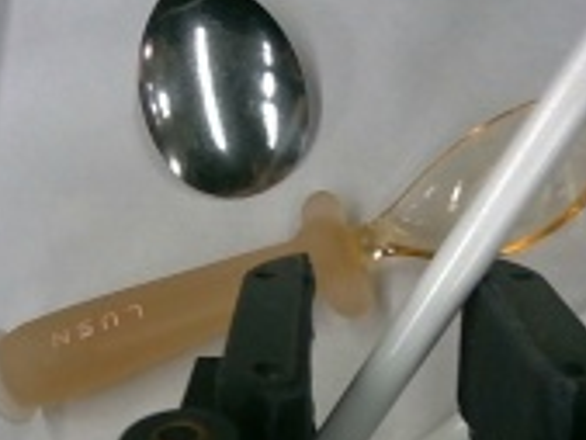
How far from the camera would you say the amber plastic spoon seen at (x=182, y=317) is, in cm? 15 cm, roughly.
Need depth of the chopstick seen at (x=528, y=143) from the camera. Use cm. The camera is 9 cm from the chopstick seen at (x=528, y=143).
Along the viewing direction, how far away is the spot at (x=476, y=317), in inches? Roughly 4 in.
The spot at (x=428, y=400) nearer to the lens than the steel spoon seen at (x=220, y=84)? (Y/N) Y
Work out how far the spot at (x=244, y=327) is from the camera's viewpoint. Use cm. The depth is 9 cm.
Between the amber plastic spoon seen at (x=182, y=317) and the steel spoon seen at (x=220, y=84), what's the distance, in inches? Around 2 in.
